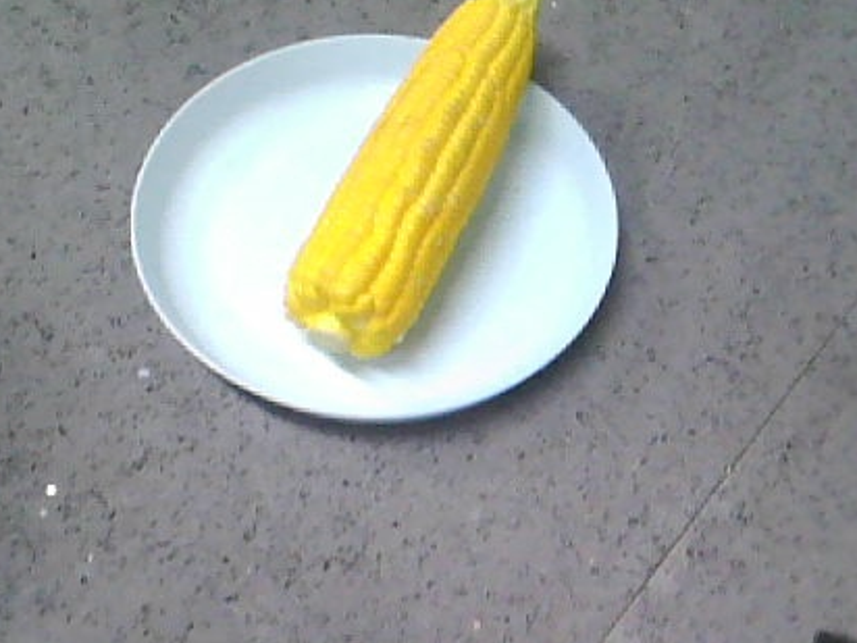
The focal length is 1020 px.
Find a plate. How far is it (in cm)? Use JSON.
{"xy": [238, 173], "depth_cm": 41.3}
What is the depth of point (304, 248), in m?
0.353
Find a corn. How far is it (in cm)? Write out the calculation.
Pixel: (367, 267)
Opposite edges: (368, 136), (479, 197)
Apparent size = sqrt((479 - 368)^2 + (197 - 136)^2) = 127 px
True size ≈ 4.5 cm
Depth = focal length * true size / apparent size = 1020 * 4.5 / 127 = 36.1 cm
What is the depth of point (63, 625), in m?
0.334
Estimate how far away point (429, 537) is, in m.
0.354
